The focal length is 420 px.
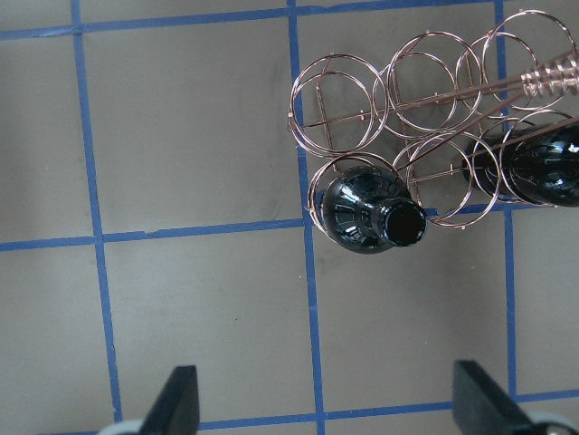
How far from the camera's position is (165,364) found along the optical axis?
50.5 cm

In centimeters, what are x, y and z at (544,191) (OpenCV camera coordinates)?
(20.7, -1.9, 34.6)

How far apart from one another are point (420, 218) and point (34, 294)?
0.468 metres

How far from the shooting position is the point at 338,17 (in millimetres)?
475

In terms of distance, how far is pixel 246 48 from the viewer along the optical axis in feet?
1.559

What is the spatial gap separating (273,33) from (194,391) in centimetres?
42.6

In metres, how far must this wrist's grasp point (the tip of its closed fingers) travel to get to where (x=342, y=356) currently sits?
0.369

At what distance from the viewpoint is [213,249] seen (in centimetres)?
49.4

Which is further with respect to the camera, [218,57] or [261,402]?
[261,402]

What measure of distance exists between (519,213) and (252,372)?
37.3 centimetres

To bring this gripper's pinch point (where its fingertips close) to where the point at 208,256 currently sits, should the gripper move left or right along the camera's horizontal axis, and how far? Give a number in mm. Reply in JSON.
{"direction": "left", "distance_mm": 113}

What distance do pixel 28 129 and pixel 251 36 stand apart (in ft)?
0.905

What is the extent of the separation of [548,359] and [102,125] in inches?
23.75

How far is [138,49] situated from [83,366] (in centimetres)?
37.9

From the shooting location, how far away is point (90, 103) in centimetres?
47.7

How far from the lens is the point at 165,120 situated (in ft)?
1.575

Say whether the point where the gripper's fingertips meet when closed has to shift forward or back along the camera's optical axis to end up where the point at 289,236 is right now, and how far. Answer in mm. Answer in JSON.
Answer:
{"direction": "forward", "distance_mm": 335}

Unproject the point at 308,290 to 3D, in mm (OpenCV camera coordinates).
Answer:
(17, 90, 500)

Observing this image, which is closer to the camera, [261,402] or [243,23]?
[243,23]

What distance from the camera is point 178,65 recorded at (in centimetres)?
47.5

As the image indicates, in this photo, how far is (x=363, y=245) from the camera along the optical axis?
0.327 m

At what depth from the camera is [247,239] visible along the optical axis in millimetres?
494

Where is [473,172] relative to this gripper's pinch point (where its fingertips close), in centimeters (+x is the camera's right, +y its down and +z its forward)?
(17.5, -10.4, 27.6)

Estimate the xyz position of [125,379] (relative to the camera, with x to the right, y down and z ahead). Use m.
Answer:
(-0.205, 0.199, 0.505)
